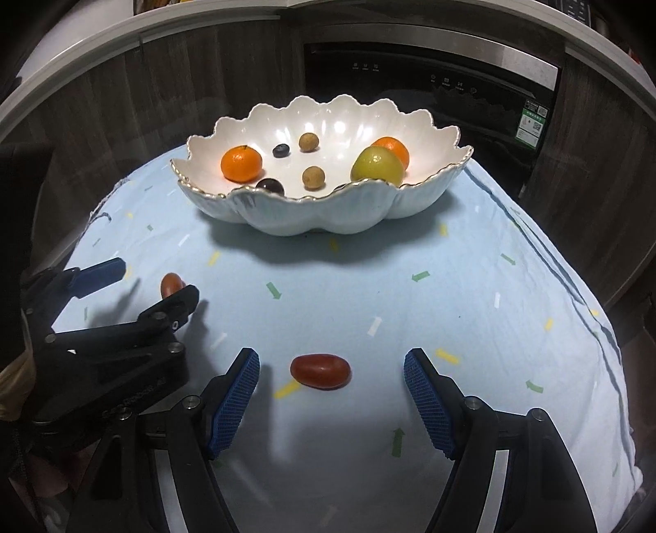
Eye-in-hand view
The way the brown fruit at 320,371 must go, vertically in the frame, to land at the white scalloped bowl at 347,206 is up.
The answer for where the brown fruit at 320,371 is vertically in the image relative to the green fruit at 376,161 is down.
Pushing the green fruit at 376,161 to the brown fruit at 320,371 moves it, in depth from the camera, closer
